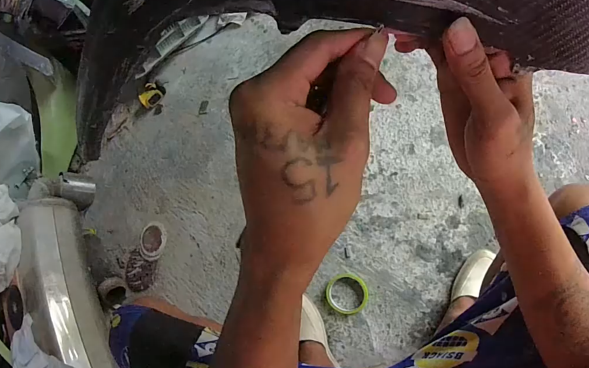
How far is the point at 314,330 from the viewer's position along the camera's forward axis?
734 millimetres

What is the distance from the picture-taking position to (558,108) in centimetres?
76.2

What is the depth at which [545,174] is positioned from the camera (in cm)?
73.0

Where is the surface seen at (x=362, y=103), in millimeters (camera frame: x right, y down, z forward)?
(33, -41, 174)

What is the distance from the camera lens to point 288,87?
0.519 ft

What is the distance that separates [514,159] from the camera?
19.1 cm

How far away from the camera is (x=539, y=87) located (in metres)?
0.790

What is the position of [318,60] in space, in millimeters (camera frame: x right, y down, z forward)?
(10, -61, 169)

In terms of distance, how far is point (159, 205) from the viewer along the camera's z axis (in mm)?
1019

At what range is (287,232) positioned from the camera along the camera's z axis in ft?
0.567

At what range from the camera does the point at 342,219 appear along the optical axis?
0.177 meters

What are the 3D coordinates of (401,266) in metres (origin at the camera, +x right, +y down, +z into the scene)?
(0.236, 0.189, 0.772)

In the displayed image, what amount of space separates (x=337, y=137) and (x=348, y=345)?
71.1 cm
